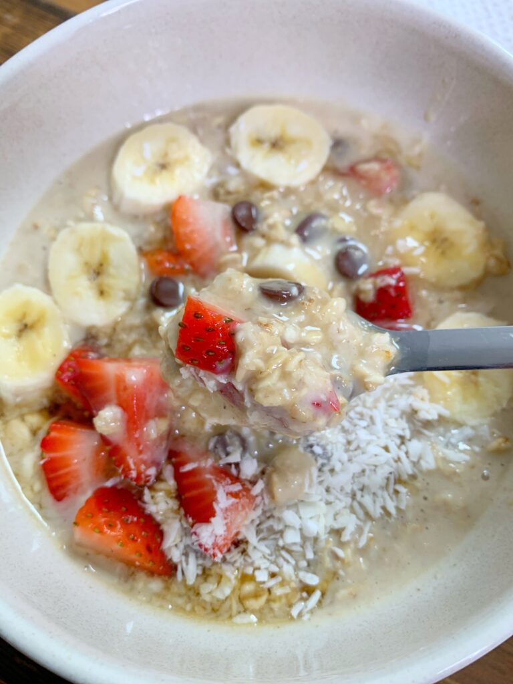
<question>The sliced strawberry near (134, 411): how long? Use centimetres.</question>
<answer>3.3</answer>
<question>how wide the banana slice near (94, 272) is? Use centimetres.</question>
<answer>2.8</answer>
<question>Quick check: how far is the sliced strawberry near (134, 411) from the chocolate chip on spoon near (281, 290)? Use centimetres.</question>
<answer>5.3</answer>
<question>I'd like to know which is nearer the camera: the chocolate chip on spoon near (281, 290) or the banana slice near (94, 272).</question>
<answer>chocolate chip on spoon</answer>
